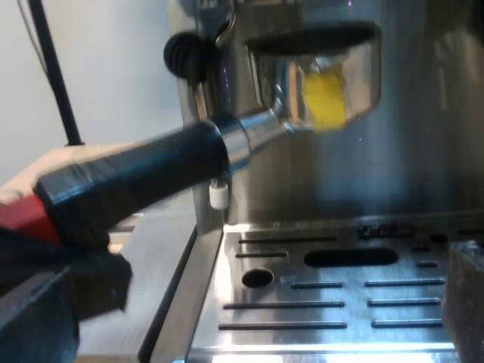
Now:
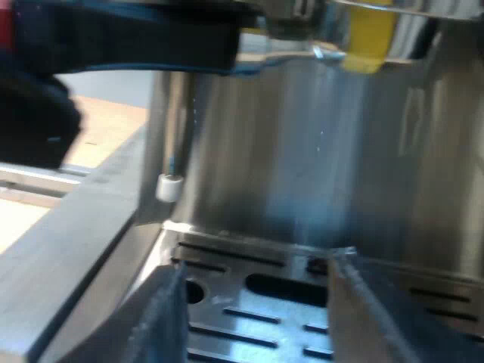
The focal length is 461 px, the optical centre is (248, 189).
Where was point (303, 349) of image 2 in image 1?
[368, 302]
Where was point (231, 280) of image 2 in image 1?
[292, 261]
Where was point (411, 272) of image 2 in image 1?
[457, 216]
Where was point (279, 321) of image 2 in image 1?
[342, 285]
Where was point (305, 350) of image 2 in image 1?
[369, 303]
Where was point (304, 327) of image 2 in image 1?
[364, 284]
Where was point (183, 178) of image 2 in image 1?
[228, 185]
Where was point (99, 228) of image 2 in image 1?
[171, 245]
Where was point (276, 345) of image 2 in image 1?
[343, 304]
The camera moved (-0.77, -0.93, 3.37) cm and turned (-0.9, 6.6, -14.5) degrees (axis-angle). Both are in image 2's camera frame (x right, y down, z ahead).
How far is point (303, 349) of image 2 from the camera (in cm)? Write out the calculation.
Same point in image 1: (368, 302)
Lens distortion: small
With the camera's turn undone = (368, 302) rotated by (0.9, -6.6, 14.5) degrees = (283, 312)
Parallax in y = 312 - 349 = -37 px
Pixels from centre = 312 - 189 = 123 px
Depth = (focal length · move down - pixels from centre · move ahead) / parallax = (461 · (-0.93) - 123 · 3.37) / (-37) = (-428.73 - 414.51) / (-37) = -843.24 / (-37) = 22.8 cm
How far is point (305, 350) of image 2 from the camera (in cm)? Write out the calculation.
Same point in image 1: (369, 303)
Lens distortion: small
With the camera's turn undone = (369, 303) rotated by (0.9, -6.6, 14.5) degrees = (283, 313)
Parallax in y = 313 - 350 = -37 px
Pixels from centre = 313 - 189 = 124 px
Depth = (focal length · move down - pixels from centre · move ahead) / parallax = (461 · (-0.93) - 124 · 3.37) / (-37) = (-428.73 - 417.88) / (-37) = -846.61 / (-37) = 22.9 cm
